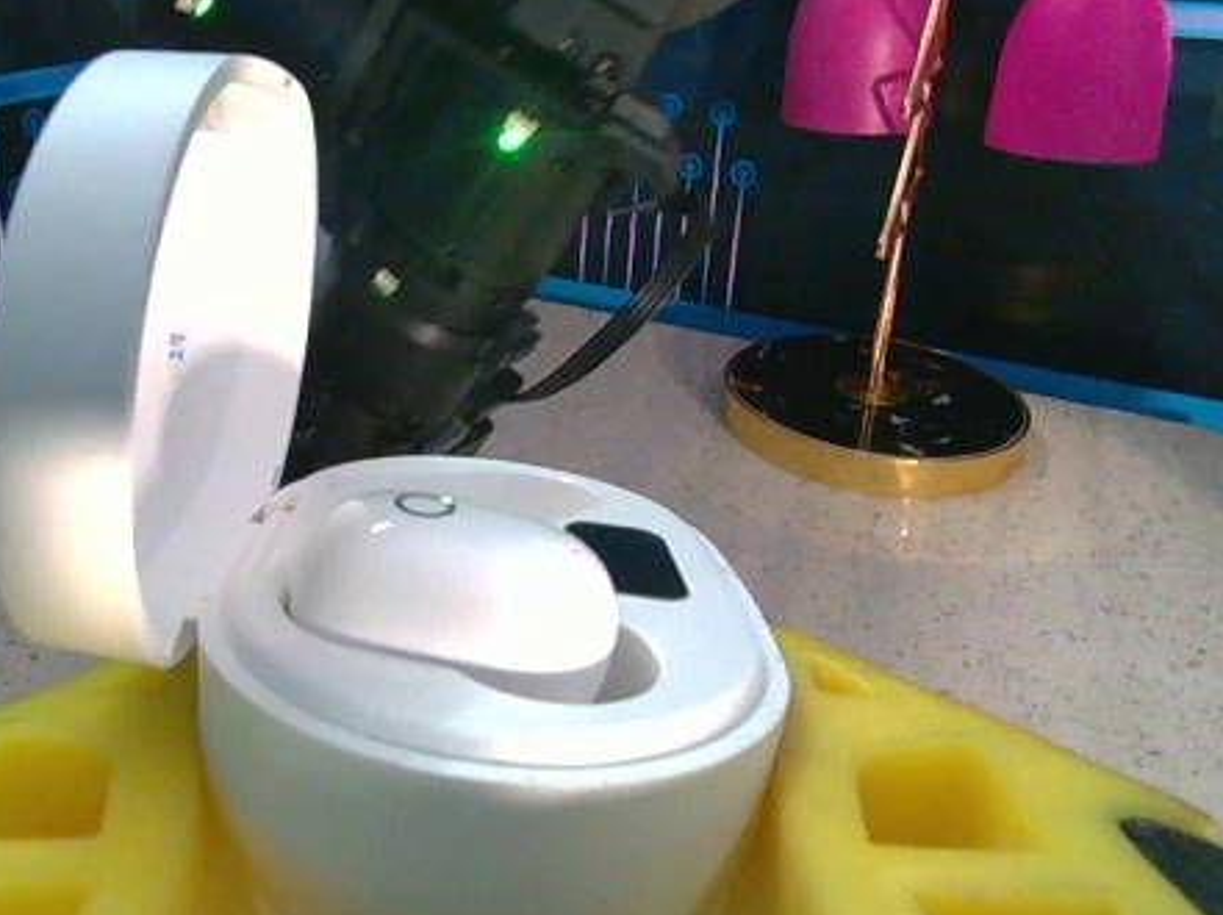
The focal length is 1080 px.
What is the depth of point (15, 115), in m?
0.654
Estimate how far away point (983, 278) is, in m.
0.670
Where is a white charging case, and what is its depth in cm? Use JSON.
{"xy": [447, 819], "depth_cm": 5.5}
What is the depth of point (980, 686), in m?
0.387
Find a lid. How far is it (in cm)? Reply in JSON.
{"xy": [90, 445], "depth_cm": 5.6}
